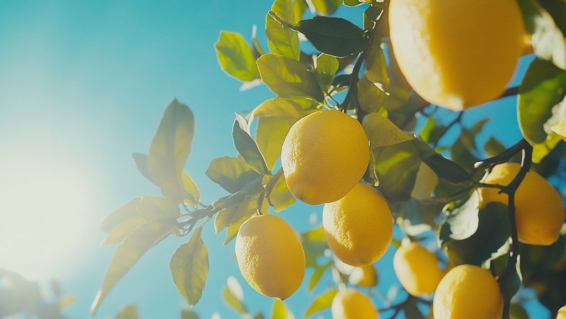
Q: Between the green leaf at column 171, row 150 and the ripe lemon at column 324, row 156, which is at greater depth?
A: the green leaf
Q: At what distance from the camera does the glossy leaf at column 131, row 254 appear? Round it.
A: approximately 60cm
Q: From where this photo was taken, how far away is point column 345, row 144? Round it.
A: approximately 54cm
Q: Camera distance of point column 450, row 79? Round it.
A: approximately 45cm
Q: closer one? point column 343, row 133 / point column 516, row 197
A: point column 343, row 133
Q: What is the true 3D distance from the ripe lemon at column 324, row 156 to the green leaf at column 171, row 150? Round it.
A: approximately 16cm
